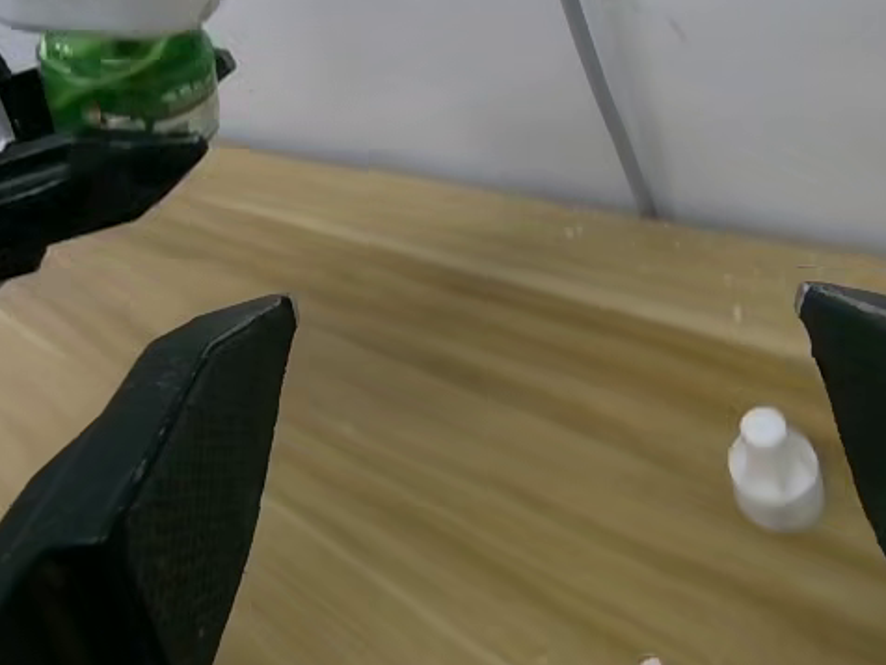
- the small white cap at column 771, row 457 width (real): 2.6 centimeters
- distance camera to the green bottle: 18.2 centimeters
